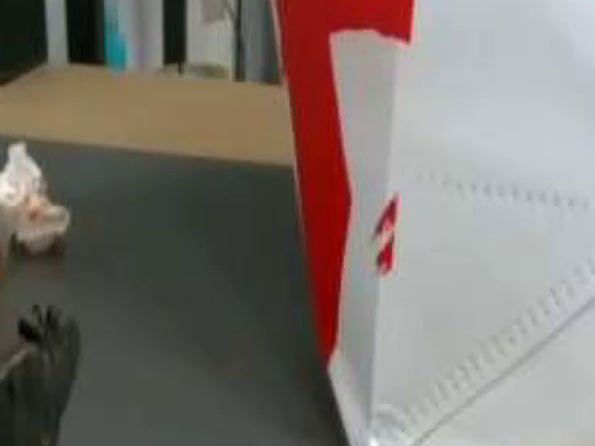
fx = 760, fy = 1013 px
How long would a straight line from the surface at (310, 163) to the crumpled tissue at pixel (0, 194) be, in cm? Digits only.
21.9
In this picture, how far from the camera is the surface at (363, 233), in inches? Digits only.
11.6
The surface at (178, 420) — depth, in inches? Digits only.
13.3
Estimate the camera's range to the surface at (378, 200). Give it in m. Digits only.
0.285
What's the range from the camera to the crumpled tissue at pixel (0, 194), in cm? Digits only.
44.8
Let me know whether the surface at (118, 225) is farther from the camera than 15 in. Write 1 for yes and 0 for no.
1
